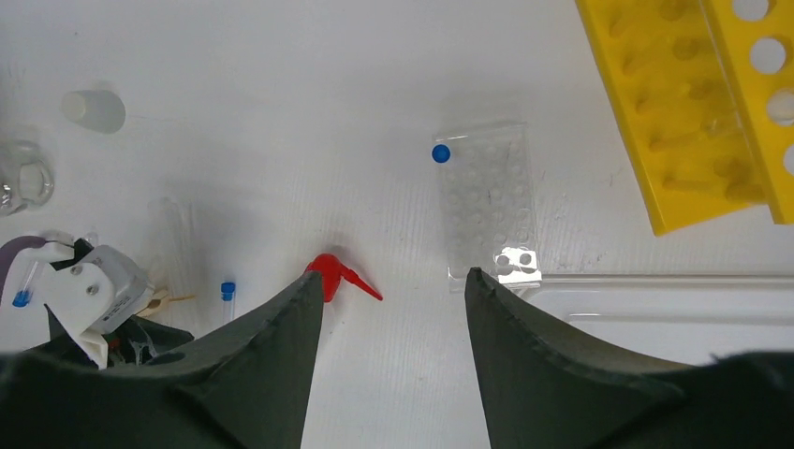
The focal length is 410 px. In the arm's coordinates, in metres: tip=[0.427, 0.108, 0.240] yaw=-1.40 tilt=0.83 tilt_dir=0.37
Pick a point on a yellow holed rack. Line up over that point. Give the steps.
Yellow holed rack: at (704, 109)
Spot straight below the gripper: (449, 230)
Offset right in the picture: about 0.195 m
Offset up in the picture: about 0.096 m
Picture right, in the arm's axes = (cos(yaw), sin(yaw)) = (cos(-1.40), sin(-1.40)) = (0.170, -0.985)
Picture up, in the arm's axes = (-sin(yaw), cos(yaw)) = (0.985, 0.170)
Move = offset right * picture right + offset up * picture up = 0.195 * (0.170, -0.985) + 0.096 * (0.985, 0.170) = (0.128, -0.176) m
New position = tip + move = (0.427, 0.108) + (0.128, -0.176) = (0.555, -0.068) m
Distance to move = sqrt(0.128^2 + (-0.176)^2) = 0.218 m
Lined up before the move (within 0.02 m)? 0.218 >= 0.02, so no
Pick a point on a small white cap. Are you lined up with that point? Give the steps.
Small white cap: at (73, 102)
Spot straight below the gripper: (449, 230)
Offset right in the picture: about -0.365 m
Offset up in the picture: about 0.125 m
Picture right, in the arm's axes = (cos(yaw), sin(yaw)) = (cos(-1.40), sin(-1.40)) = (0.170, -0.985)
Picture up, in the arm's axes = (-sin(yaw), cos(yaw)) = (0.985, 0.170)
Move = offset right * picture right + offset up * picture up = -0.365 * (0.170, -0.985) + 0.125 * (0.985, 0.170) = (0.061, 0.381) m
New position = tip + move = (0.427, 0.108) + (0.061, 0.381) = (0.488, 0.489) m
Distance to move = sqrt(0.061^2 + 0.381^2) = 0.386 m
Lined up (within 0.02 m)? 0.386 >= 0.02, so no
